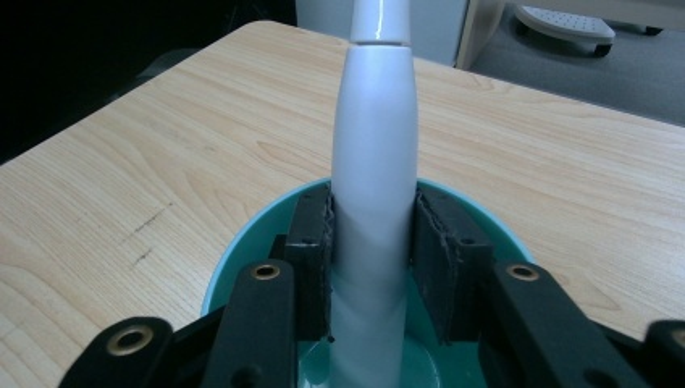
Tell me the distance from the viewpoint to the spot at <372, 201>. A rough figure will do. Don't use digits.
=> nine centimetres
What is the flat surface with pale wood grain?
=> A table top
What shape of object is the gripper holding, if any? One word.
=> Cylinder
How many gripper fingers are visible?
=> There are two gripper fingers.
